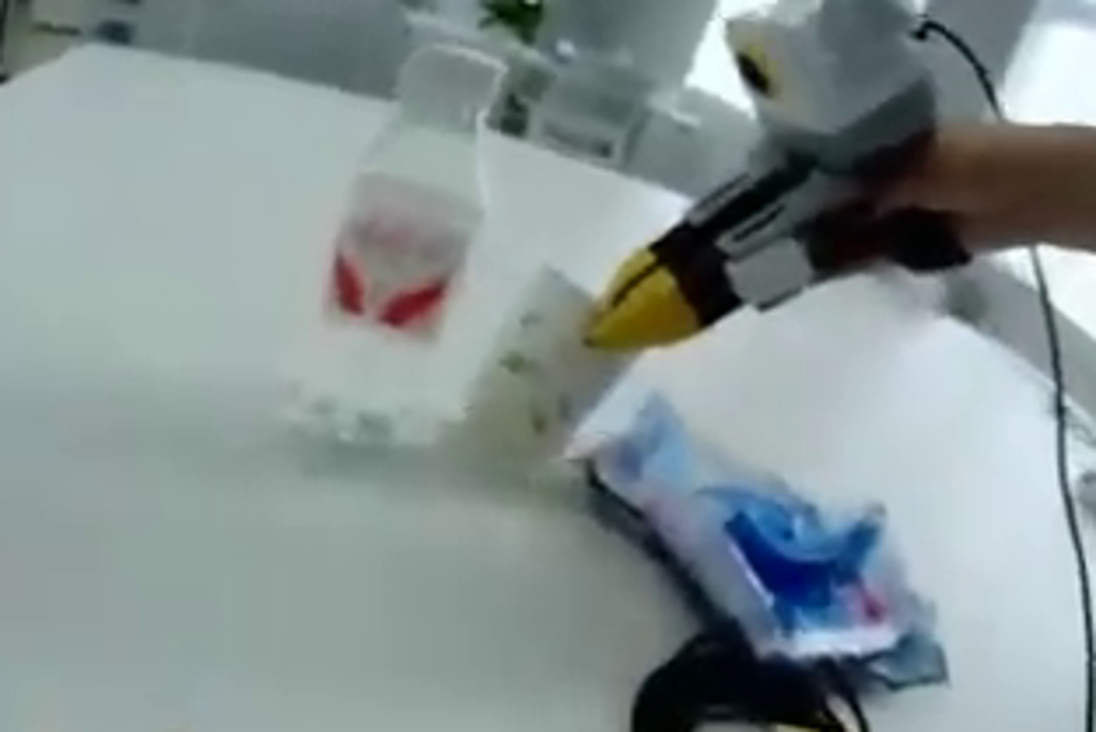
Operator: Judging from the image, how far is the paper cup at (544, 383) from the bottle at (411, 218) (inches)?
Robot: 3.9in
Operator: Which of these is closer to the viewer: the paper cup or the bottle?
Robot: the bottle
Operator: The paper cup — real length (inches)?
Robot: 3.3in
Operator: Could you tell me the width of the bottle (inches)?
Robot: 2.1in
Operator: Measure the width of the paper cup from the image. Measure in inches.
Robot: 2.0in
